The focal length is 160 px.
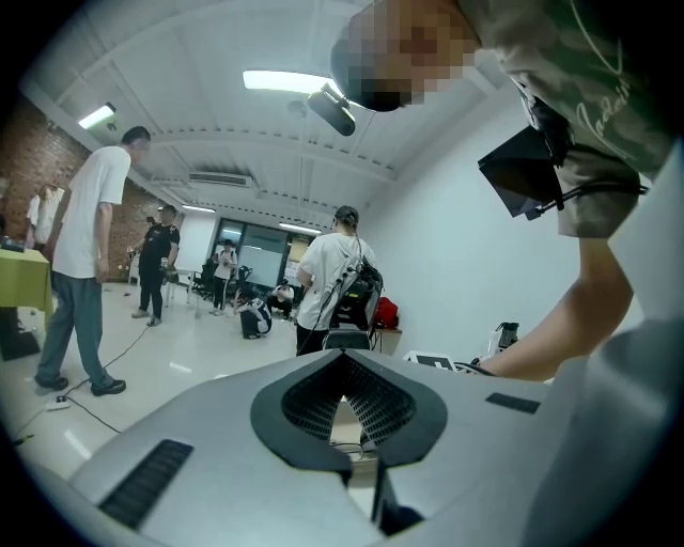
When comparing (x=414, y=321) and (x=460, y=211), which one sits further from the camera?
(x=414, y=321)

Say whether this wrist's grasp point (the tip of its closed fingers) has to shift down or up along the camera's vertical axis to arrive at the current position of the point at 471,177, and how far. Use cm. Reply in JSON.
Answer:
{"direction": "up", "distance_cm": 77.7}

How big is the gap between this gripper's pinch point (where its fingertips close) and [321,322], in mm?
837

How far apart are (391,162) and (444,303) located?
6.697 ft

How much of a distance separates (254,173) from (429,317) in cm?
355.0

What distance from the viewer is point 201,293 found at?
135.57 inches

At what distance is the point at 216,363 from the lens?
130.8 cm

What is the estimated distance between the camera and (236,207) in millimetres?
3558

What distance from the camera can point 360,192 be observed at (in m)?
2.889

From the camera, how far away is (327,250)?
931mm

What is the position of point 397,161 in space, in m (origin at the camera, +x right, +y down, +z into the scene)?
(0.780, -1.582, 1.945)

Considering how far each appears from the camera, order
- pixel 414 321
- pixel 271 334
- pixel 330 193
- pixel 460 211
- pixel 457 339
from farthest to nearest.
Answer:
pixel 330 193
pixel 271 334
pixel 414 321
pixel 460 211
pixel 457 339

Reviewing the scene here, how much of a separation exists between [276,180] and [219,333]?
2889mm

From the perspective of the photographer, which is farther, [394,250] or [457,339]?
[394,250]

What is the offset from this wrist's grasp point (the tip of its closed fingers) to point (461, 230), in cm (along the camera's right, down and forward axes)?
(86.7, -37.4, 89.5)

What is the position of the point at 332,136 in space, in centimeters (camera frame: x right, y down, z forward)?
(-11.2, -177.2, 170.3)

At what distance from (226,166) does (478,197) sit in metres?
3.737

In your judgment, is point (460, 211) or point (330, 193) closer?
point (460, 211)

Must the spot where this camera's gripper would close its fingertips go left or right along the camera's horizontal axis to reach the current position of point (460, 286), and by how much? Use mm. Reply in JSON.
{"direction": "right", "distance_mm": 800}

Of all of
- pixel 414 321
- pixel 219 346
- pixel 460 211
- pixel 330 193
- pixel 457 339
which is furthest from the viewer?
pixel 330 193

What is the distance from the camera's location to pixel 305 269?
0.962 metres

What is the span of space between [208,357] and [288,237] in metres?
3.099

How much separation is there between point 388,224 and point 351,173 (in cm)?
110.3

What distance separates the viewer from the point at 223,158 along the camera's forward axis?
2.100 meters

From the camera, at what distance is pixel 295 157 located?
2.146 meters

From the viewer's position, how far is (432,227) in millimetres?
1317

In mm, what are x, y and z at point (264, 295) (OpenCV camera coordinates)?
(-1912, 536, 3765)
